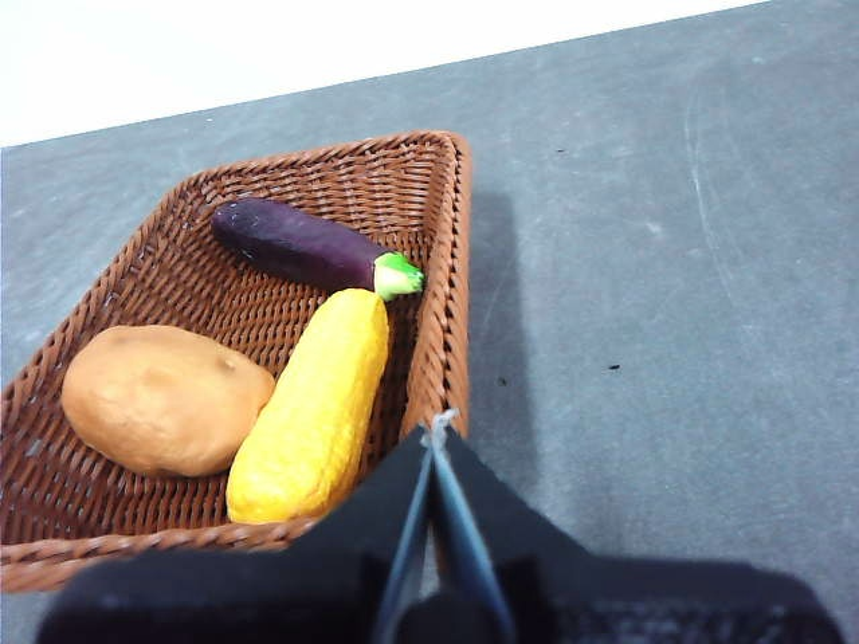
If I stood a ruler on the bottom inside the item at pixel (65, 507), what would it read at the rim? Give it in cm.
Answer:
Roughly 6 centimeters
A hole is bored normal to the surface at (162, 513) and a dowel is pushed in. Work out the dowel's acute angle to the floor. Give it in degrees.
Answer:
Roughly 81 degrees
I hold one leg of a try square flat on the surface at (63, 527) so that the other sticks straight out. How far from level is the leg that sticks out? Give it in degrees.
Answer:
Roughly 19 degrees
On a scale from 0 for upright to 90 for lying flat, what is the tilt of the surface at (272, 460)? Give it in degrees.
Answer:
Roughly 84 degrees
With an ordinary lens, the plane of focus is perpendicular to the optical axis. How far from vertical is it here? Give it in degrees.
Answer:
Roughly 38 degrees
